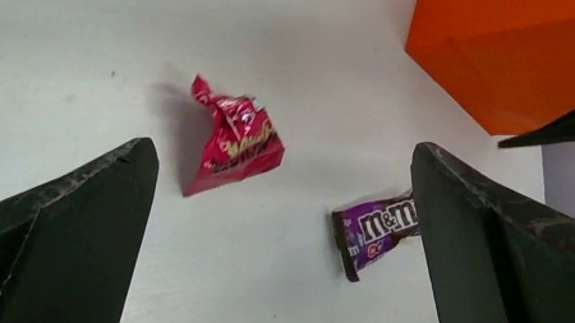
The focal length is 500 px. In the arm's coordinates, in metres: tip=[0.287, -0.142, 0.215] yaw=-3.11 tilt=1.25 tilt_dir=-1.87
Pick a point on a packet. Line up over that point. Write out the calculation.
Packet: at (369, 227)
Where the gripper would land: (51, 178)
Gap right in the picture ~ 0.267 m
Gap up in the picture ~ -0.031 m
Picture right, in the arm's axes = (cos(yaw), sin(yaw)) = (cos(-3.11), sin(-3.11)) = (-1.000, -0.032)
Picture up, in the arm's axes = (-sin(yaw), cos(yaw)) = (0.032, -1.000)
Move = gap right * picture right + gap up * picture up = 0.267 * (-1.000, -0.032) + (-0.031) * (0.032, -1.000) = (-0.268, 0.022) m
Target = tip + move = (0.287, -0.142) + (-0.268, 0.022) = (0.019, -0.120) m
Distance to move = sqrt((-0.268)**2 + 0.022**2) = 0.269 m
Lined up to begin with (within 0.02 m)? 0.269 >= 0.02, so no
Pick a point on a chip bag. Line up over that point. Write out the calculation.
Chip bag: at (245, 147)
Where the gripper would land: (51, 178)
Gap right in the picture ~ 0.113 m
Gap up in the picture ~ 0.024 m
Picture right, in the arm's axes = (cos(yaw), sin(yaw)) = (cos(-3.11), sin(-3.11)) = (-1.000, -0.032)
Picture up, in the arm's axes = (-sin(yaw), cos(yaw)) = (0.032, -1.000)
Move = gap right * picture right + gap up * picture up = 0.113 * (-1.000, -0.032) + 0.024 * (0.032, -1.000) = (-0.112, -0.028) m
Target = tip + move = (0.287, -0.142) + (-0.112, -0.028) = (0.175, -0.170) m
Distance to move = sqrt((-0.112)**2 + (-0.028)**2) = 0.115 m
Lined up to begin with (within 0.02 m)? 0.115 >= 0.02, so no
